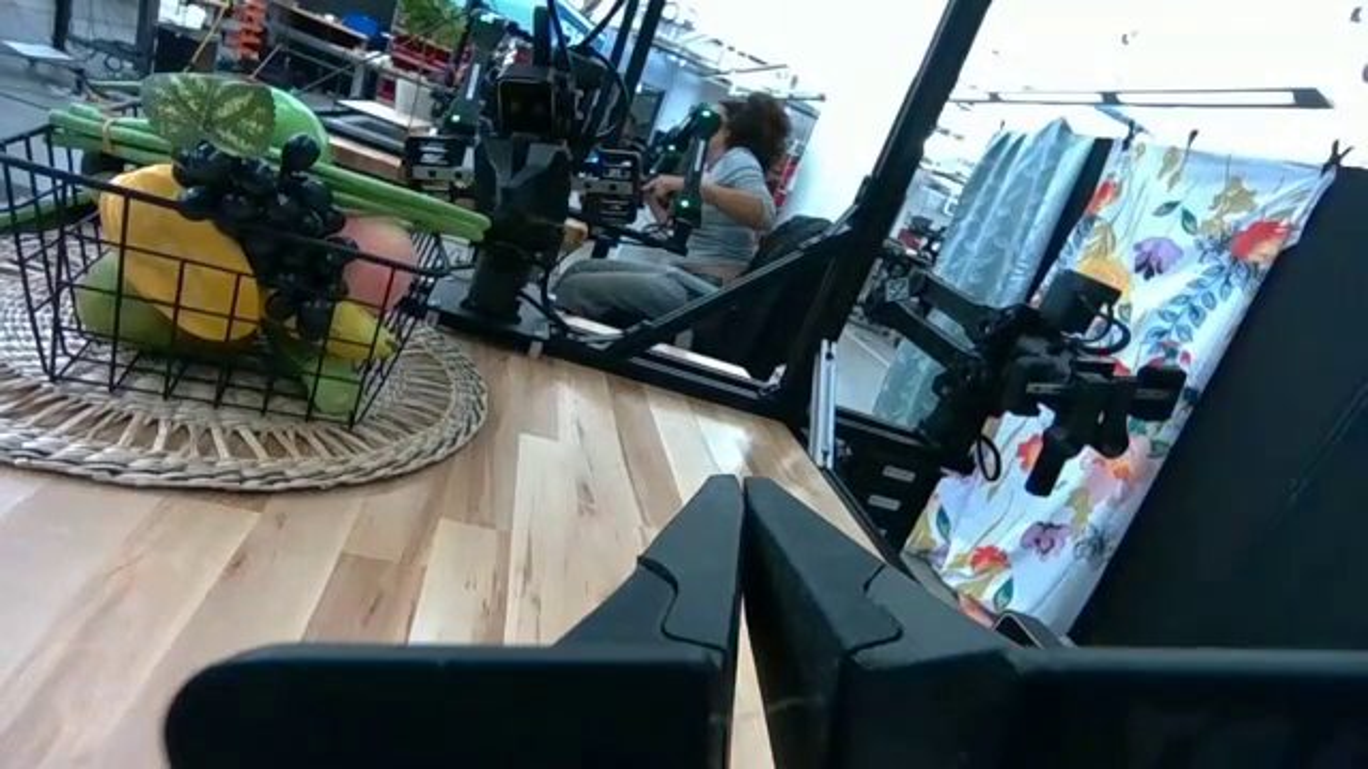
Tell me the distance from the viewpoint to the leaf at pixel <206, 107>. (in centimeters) 33.1
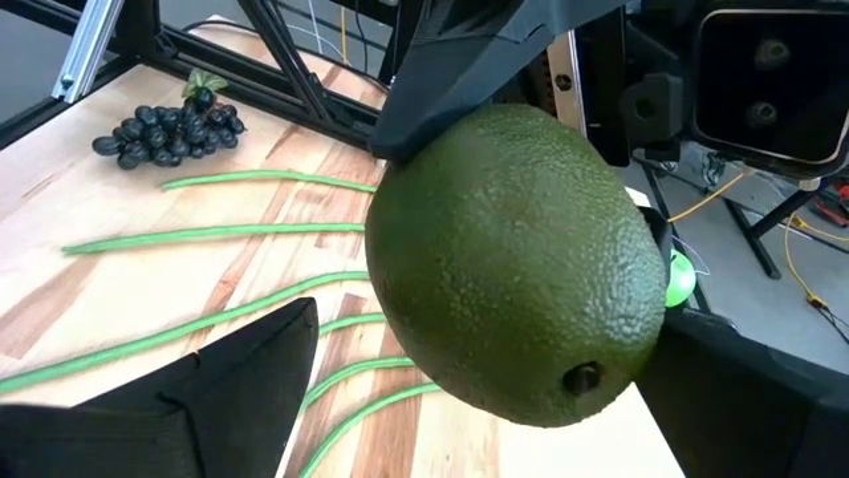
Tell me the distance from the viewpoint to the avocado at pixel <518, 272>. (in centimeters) 7.2
